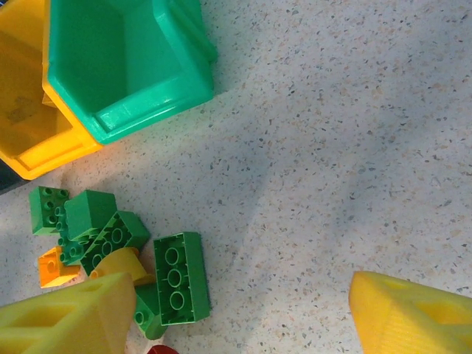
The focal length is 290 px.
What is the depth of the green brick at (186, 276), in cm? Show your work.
Actual span: about 3.7 cm
Edges: (157, 280), (205, 275)
Apparent span = sqrt((205 - 157)^2 + (280 - 275)^2) = 48 px
Depth = focal length * actual span / apparent span = 290 * 3.7 / 48 = 22.4 cm
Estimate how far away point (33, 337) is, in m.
0.056
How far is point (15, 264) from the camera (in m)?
0.350
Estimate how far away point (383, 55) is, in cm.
19.4
